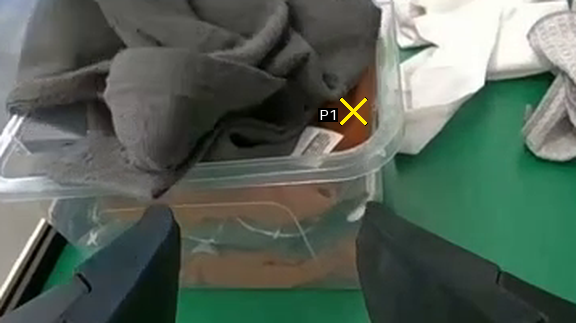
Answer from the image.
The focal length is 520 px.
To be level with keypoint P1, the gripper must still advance 189 mm.
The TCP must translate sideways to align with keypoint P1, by 66 mm right.
